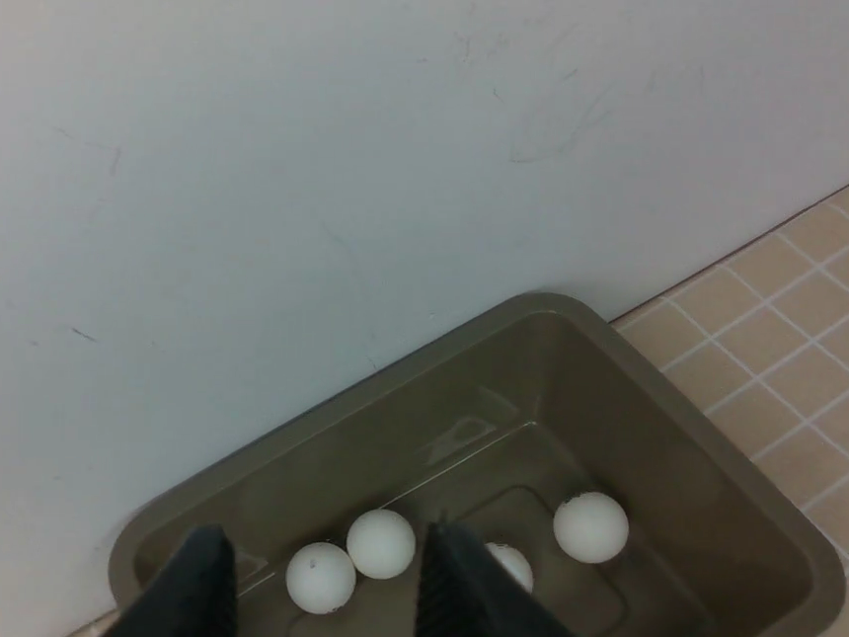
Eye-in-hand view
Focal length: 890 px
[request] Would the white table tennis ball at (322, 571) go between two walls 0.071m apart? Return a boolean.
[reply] true
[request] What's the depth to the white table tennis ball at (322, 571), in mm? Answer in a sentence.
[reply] In camera coordinates, the white table tennis ball at (322, 571) has a depth of 504mm.
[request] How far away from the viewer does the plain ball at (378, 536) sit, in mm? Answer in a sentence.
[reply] From the viewpoint of this photo, the plain ball at (378, 536) is 510mm away.
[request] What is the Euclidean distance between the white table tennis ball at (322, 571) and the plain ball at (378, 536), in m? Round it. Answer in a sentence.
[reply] The actual distance between the white table tennis ball at (322, 571) and the plain ball at (378, 536) is close to 0.04m.
